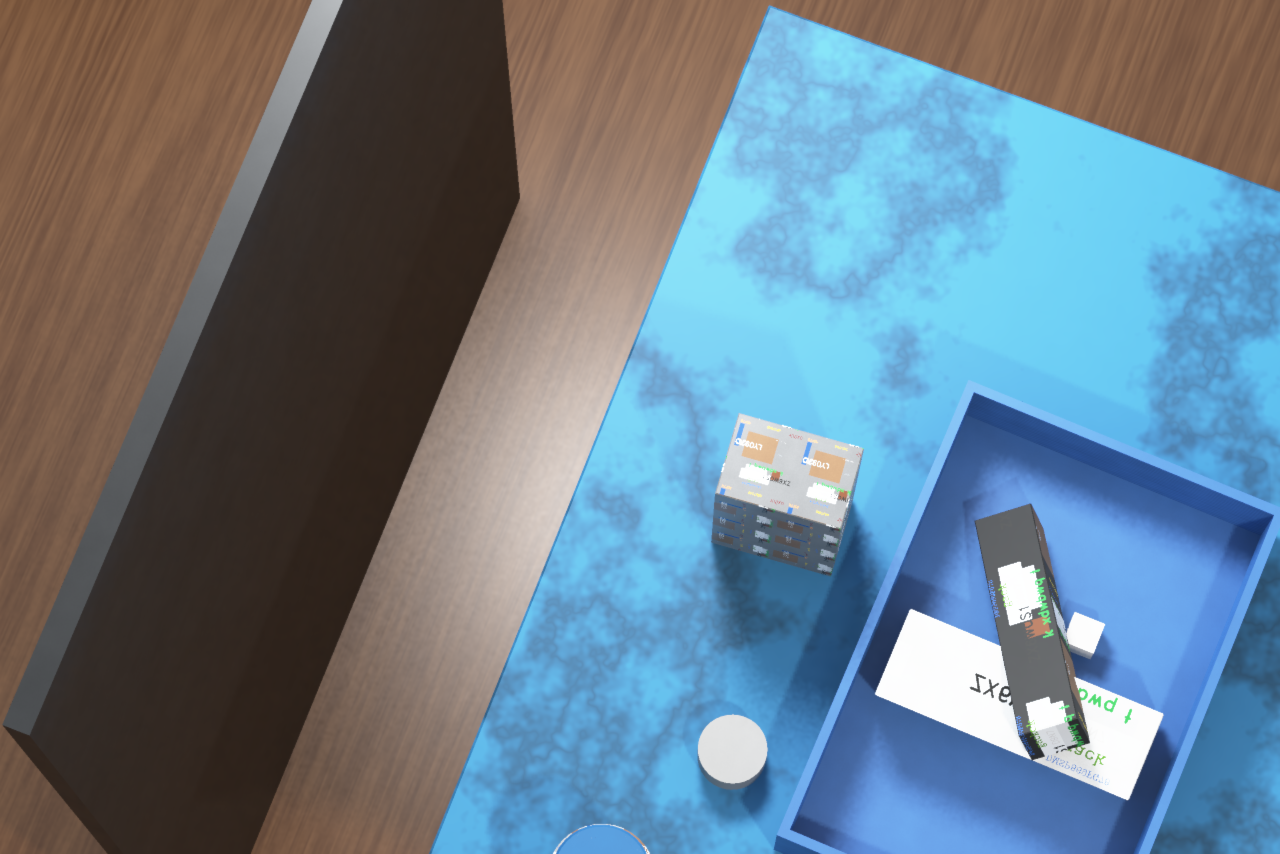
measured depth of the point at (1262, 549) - 3.3 meters
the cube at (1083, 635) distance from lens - 3.3 meters
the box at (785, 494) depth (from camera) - 3.2 meters
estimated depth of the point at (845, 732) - 3.3 meters
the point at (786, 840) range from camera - 3.2 meters
